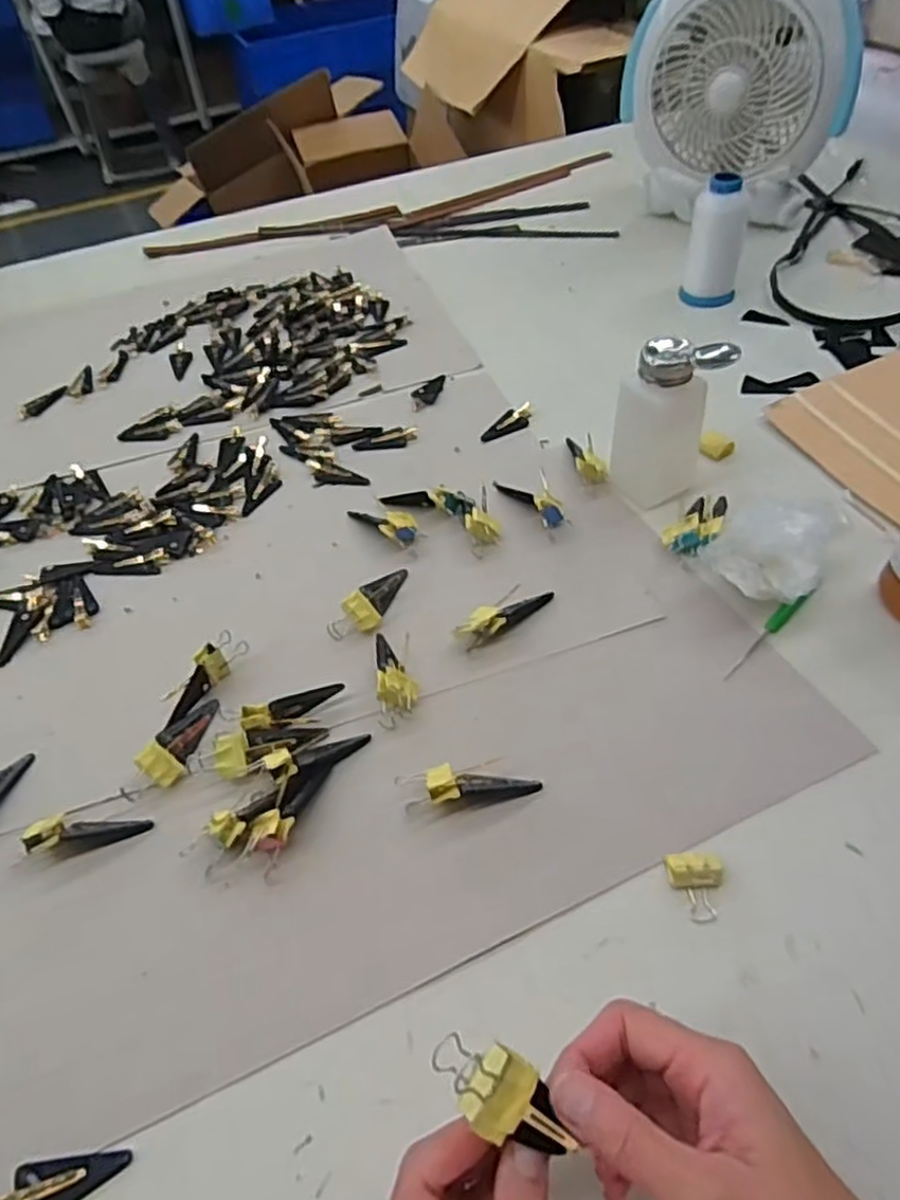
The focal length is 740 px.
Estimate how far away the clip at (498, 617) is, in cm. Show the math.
Edges: (464, 645), (553, 592)
Physical size ≈ 7.5 cm
Apparent size = √((553 − 464)² + (645 − 592)²) = 104 px
Depth = focal length × physical size ÷ apparent size = 740 × 7.5 ÷ 104 = 53.4 cm
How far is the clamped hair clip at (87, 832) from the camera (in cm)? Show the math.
Edges: (22, 835), (151, 830)
Physical size ≈ 7.8 cm
Apparent size = √((151 − 22)² + (835 − 830)²) = 129 px
Depth = focal length × physical size ÷ apparent size = 740 × 7.8 ÷ 129 = 44.7 cm
